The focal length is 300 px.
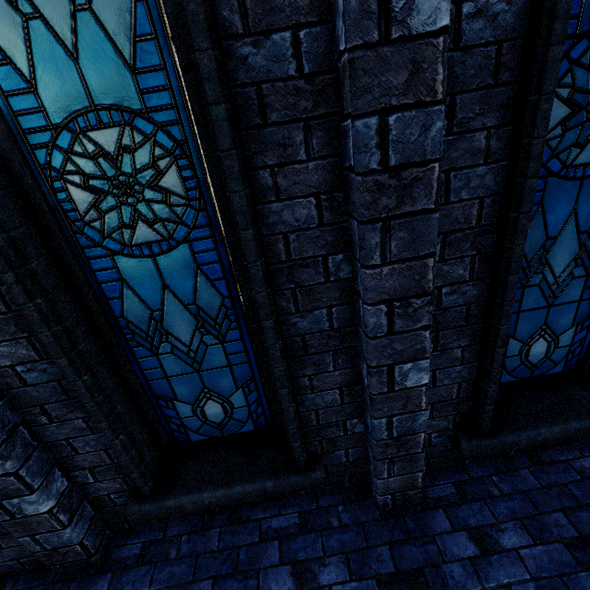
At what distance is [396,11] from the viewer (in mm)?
1175

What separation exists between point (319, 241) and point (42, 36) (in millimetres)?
1758

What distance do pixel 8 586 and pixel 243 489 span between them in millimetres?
2336

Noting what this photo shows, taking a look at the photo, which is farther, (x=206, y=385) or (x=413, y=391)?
(x=206, y=385)

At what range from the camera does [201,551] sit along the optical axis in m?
2.66

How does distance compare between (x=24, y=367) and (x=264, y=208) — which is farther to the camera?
(x=24, y=367)

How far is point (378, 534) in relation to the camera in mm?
2570

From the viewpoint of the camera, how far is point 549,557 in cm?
227

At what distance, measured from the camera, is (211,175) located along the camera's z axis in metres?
1.80

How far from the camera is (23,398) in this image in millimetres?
2146

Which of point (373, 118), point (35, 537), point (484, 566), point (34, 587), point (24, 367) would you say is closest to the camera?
point (373, 118)

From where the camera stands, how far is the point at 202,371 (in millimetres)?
2479

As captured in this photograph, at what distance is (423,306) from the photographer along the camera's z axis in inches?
70.4

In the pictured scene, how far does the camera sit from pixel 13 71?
60.5 inches

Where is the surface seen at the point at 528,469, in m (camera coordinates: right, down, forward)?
(2.25, 1.68, 2.84)

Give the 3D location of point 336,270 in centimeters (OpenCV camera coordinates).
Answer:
(27, -16, 193)

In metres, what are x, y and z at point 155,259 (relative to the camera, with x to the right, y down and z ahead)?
(-0.96, -0.24, 2.03)

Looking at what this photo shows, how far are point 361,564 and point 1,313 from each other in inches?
127

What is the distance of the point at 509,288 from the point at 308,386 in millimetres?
1578

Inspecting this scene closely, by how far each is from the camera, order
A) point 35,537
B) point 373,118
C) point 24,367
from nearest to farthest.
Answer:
point 373,118, point 24,367, point 35,537

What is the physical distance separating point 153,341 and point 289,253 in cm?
133

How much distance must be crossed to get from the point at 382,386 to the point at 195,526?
7.81 feet

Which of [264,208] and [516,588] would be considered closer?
[264,208]
